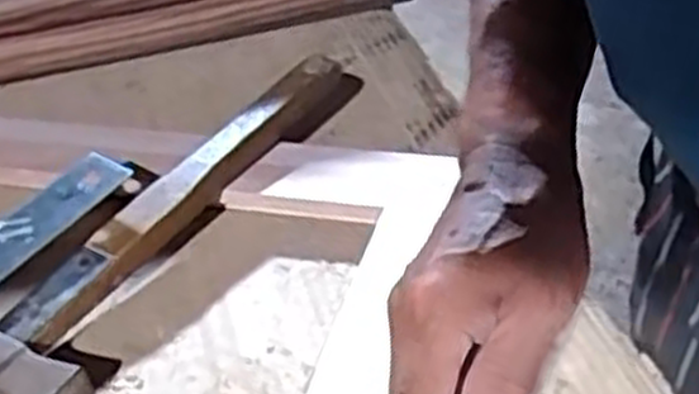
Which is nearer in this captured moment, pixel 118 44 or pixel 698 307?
pixel 698 307

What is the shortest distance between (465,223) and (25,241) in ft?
0.88

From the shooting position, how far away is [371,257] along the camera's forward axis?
0.56 meters

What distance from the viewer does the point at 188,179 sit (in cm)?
60.3

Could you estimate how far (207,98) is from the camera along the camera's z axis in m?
0.78

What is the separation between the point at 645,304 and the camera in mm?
615

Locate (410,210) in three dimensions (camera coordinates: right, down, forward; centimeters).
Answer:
(3.6, 0.8, 57.7)

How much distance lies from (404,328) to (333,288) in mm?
167

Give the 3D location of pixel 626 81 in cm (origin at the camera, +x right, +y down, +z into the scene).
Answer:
(11.2, -4.7, 39.7)

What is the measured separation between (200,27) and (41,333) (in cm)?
36.3

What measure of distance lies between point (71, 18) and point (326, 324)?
380 millimetres

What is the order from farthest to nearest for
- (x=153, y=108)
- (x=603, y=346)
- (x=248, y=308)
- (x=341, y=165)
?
1. (x=153, y=108)
2. (x=341, y=165)
3. (x=248, y=308)
4. (x=603, y=346)

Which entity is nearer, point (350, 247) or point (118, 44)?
point (118, 44)

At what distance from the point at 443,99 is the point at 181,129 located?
200mm

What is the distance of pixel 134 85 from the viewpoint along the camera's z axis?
80.0 cm

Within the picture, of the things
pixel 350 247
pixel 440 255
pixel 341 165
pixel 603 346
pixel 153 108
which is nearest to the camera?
pixel 440 255

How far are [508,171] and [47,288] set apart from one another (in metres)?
0.27

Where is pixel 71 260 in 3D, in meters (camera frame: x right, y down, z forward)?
(-0.154, 0.035, 0.551)

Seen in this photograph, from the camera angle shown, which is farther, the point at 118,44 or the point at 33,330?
the point at 118,44

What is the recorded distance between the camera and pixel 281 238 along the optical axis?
0.92 m

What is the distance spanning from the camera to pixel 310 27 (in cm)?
83.0

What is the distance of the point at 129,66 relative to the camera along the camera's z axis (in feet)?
2.69

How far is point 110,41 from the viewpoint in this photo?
805 mm
